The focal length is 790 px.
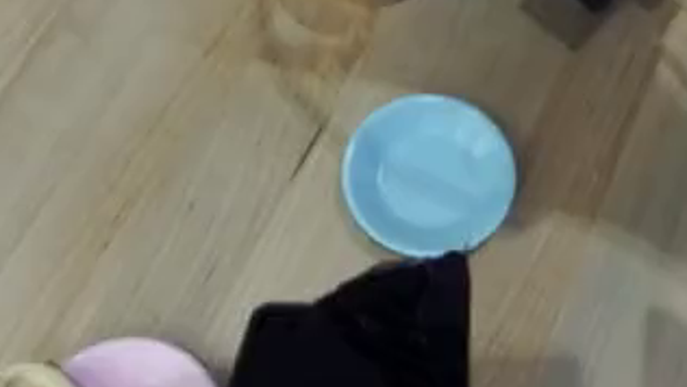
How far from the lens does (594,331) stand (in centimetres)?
34.3

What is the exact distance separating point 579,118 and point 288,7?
6.08 inches

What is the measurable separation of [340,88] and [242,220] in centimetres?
7.9

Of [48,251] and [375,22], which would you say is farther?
[375,22]

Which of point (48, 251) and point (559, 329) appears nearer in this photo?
point (559, 329)

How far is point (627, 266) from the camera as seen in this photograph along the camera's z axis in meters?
0.352

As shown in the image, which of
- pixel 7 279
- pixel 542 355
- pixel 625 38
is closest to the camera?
pixel 542 355

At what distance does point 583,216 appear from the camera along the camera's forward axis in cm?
36.2

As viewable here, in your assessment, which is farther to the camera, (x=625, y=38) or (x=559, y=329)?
(x=625, y=38)

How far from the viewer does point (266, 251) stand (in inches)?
14.32

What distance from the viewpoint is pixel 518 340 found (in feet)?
1.129

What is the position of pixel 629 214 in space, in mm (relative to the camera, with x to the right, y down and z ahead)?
(136, 10, 361)

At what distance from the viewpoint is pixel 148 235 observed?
1.210ft

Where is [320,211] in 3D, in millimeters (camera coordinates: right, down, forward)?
(-10, 9, 369)

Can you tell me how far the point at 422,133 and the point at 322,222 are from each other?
0.207 feet

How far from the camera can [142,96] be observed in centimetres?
39.2

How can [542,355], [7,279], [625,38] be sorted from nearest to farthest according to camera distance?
[542,355] → [7,279] → [625,38]

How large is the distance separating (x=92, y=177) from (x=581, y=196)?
224mm

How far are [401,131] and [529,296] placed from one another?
98 millimetres

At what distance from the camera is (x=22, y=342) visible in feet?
1.166

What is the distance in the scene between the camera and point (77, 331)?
35.6 cm

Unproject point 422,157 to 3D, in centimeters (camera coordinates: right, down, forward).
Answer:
(3.8, -1.7, 37.2)

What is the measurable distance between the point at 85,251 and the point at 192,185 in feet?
0.172
